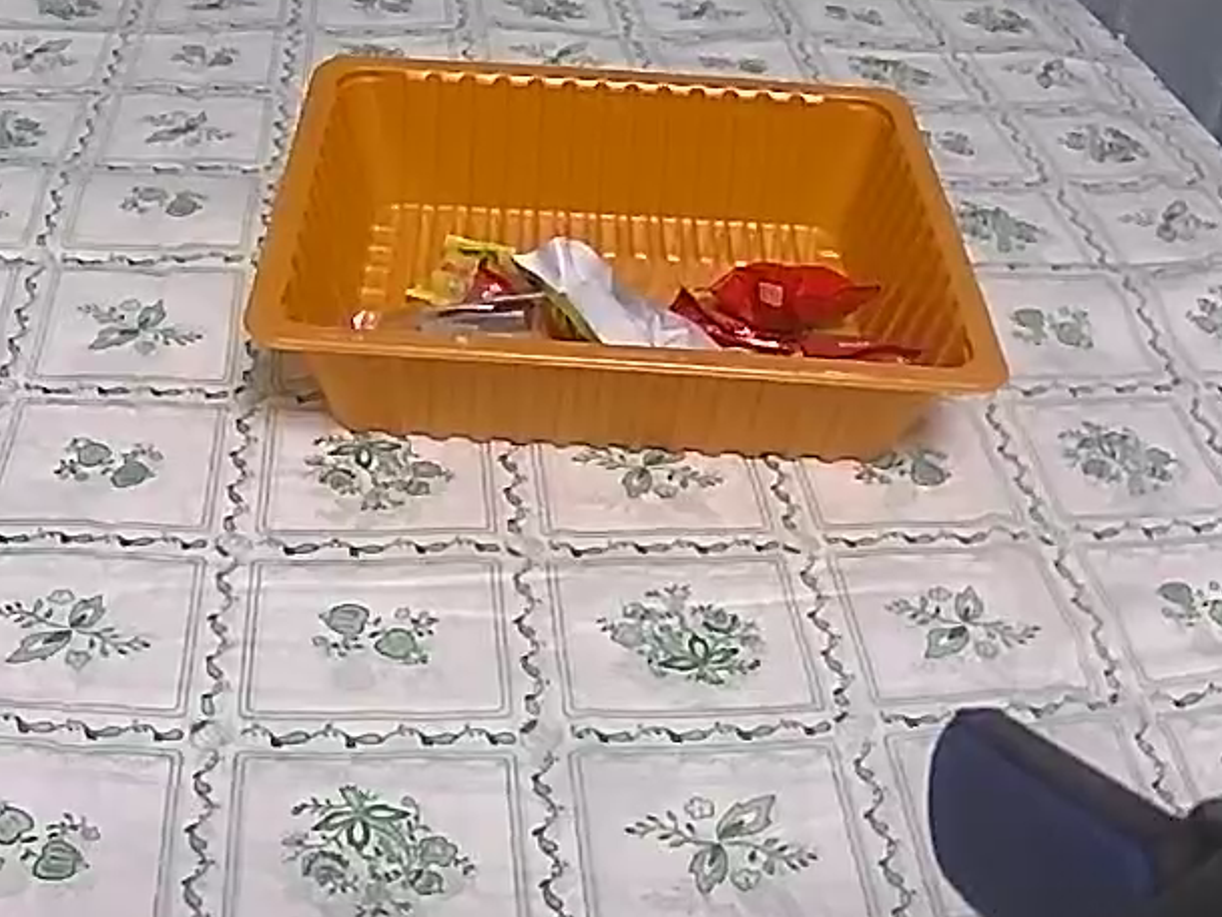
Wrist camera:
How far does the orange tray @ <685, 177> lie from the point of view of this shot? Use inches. 26.8 in
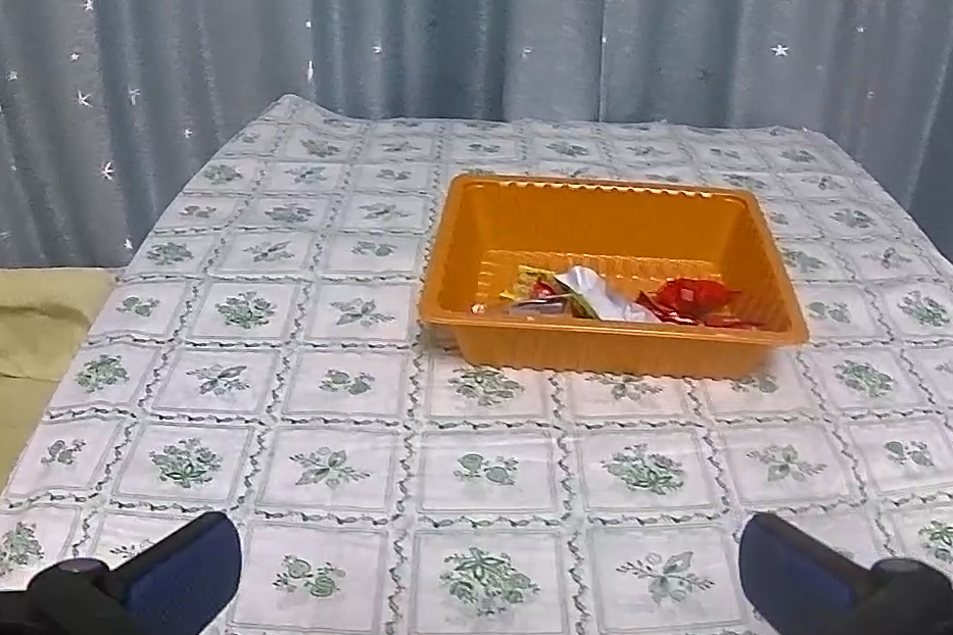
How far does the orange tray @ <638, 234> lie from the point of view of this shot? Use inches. 26.4 in
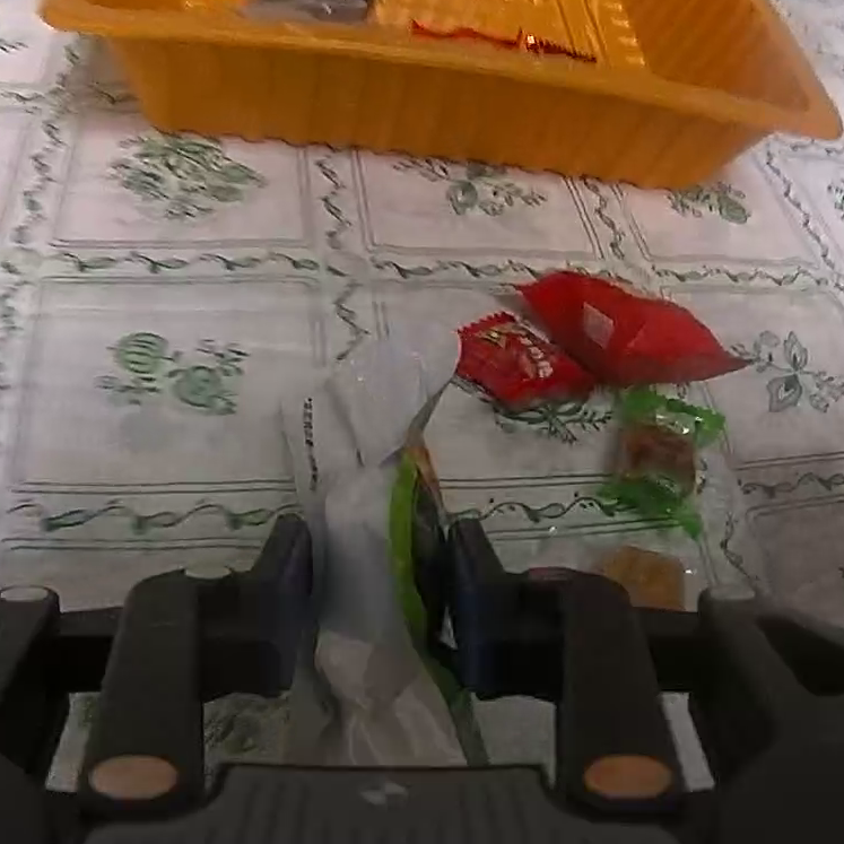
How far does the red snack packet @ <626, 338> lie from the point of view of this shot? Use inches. 8.7 in
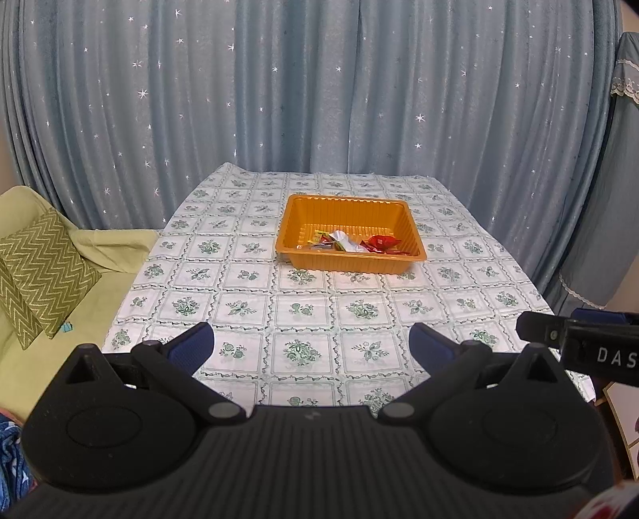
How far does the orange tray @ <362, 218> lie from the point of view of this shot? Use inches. 26.8 in
